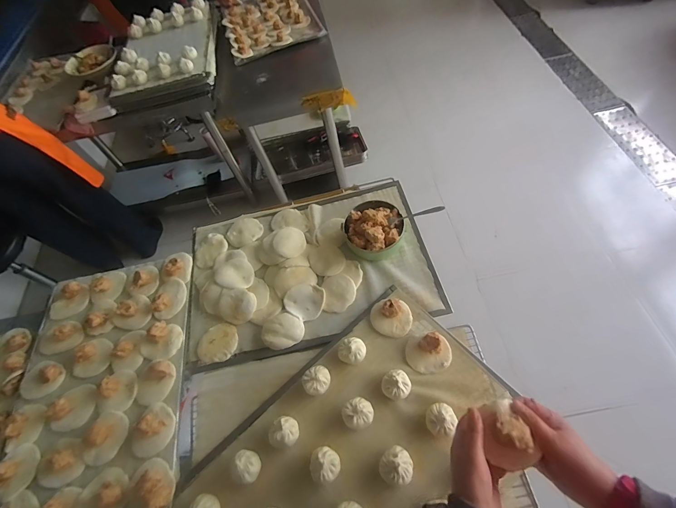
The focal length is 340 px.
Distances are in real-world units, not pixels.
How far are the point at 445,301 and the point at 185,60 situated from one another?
49.65 inches

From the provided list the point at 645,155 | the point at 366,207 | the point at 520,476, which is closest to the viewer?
the point at 520,476

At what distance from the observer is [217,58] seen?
55.81 inches

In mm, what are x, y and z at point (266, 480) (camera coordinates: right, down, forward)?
(-128, 405, 610)

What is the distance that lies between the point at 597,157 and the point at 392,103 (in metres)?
1.195

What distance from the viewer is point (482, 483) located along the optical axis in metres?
0.402

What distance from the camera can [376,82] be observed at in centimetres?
221.6

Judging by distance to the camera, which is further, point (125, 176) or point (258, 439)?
point (125, 176)

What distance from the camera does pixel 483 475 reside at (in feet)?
1.337

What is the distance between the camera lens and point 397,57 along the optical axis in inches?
95.28

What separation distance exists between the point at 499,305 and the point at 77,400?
1710 mm

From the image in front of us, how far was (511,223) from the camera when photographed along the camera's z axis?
5.665 ft

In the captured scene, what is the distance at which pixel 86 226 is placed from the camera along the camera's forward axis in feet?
5.547

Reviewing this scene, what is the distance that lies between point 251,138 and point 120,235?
998 millimetres

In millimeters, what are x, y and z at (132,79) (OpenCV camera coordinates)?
(-783, -663, 1297)

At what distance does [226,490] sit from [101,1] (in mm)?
2601

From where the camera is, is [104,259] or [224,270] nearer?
[224,270]

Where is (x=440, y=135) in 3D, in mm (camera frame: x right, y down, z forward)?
(655, -757, 2178)

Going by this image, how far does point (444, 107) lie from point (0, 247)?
8.113 feet

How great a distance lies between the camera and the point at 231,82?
1.353m

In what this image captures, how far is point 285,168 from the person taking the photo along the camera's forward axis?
211.5 centimetres

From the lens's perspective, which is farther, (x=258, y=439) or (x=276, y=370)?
(x=276, y=370)

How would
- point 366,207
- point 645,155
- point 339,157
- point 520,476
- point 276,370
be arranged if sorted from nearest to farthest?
point 520,476, point 276,370, point 366,207, point 339,157, point 645,155
